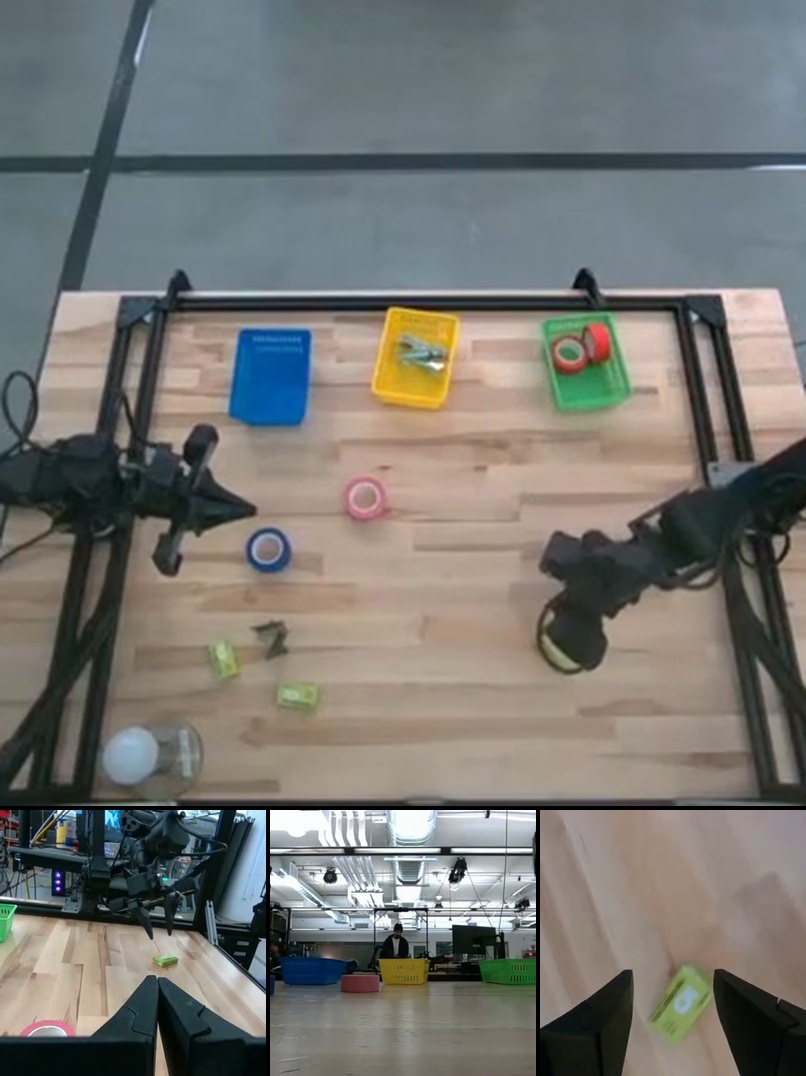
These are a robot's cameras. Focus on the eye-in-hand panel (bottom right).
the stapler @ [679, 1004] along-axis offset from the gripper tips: 0.044 metres
